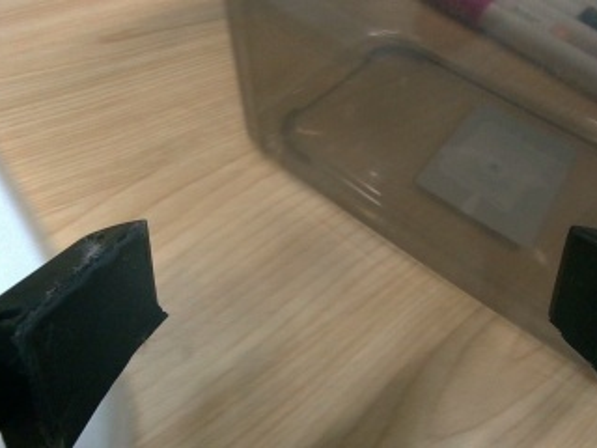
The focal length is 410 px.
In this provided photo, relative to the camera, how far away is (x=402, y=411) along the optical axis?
121 millimetres

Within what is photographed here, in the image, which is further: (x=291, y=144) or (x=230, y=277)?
(x=291, y=144)

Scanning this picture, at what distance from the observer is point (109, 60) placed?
0.198 meters

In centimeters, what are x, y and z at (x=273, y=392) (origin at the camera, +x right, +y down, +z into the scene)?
(-0.7, 5.1, 12.1)

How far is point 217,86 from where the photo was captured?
0.193 meters

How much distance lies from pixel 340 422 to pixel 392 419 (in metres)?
0.016

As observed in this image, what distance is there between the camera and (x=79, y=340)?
0.211 feet

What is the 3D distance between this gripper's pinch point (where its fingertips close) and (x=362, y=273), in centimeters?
3.5

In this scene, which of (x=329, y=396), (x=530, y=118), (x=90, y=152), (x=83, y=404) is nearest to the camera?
(x=83, y=404)

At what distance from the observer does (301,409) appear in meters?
0.119

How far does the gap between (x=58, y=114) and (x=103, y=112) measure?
0.018m

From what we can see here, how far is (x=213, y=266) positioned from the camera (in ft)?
0.467

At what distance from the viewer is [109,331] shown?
7.1cm

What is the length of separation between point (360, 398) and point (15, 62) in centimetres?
21.0

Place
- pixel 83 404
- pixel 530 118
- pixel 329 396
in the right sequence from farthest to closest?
pixel 530 118, pixel 329 396, pixel 83 404

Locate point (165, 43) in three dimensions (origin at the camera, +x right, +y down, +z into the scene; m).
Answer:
(-0.068, -0.092, 0.208)

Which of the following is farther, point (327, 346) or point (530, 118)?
point (530, 118)

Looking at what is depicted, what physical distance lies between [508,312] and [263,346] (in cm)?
8.7

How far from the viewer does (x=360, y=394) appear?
4.84 inches

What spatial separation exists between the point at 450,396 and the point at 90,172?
15.2 centimetres

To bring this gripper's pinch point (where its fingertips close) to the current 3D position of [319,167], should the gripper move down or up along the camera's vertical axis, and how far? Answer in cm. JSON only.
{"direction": "up", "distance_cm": 3.2}

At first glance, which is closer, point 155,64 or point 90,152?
point 90,152

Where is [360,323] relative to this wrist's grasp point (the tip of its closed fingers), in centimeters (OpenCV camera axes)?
(0.7, 2.6, 2.2)

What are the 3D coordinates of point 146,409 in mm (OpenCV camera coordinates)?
(-43, 53, 116)

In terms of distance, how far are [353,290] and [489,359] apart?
0.165 ft

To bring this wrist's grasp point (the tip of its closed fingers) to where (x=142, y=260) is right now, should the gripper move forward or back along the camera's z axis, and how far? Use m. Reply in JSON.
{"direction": "back", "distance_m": 0.033}

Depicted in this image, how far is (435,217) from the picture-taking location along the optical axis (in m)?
0.161
